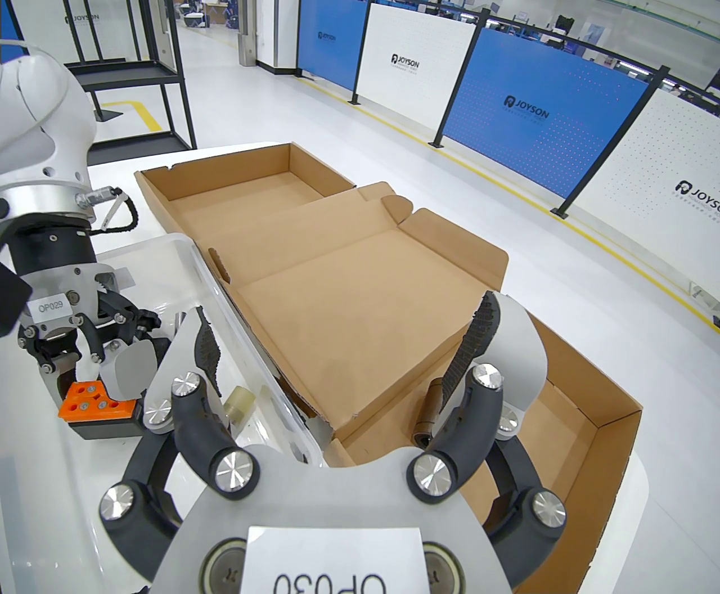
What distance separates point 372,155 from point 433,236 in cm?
243.8

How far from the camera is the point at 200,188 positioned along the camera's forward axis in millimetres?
534

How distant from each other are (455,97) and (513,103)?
1.956ft

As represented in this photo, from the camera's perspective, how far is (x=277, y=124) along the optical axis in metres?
2.764

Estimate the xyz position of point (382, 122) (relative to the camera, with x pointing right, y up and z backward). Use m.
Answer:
(0.511, 2.048, -3.169)

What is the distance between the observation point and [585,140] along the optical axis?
199.0 cm

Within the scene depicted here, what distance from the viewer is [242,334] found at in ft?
0.807

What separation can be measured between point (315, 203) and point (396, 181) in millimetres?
2052

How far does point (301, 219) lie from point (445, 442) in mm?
401

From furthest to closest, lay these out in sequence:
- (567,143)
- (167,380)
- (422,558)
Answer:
(567,143)
(167,380)
(422,558)

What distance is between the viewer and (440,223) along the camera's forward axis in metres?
0.437

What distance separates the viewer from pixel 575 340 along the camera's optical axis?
1388 mm

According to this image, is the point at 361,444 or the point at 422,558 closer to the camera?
the point at 422,558

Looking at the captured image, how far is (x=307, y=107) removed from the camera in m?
3.221

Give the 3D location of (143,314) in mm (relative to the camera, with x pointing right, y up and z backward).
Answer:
(-173, -18, -244)

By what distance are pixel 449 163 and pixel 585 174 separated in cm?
116.7

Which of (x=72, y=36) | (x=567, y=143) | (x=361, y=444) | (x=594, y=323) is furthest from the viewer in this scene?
(x=72, y=36)

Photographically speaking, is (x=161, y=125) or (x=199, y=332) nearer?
(x=199, y=332)

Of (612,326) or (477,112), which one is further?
(477,112)

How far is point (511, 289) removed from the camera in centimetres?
157.8

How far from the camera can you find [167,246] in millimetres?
315

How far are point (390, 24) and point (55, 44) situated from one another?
12.249 feet

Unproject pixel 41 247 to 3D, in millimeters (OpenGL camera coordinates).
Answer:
(-220, 36, -197)
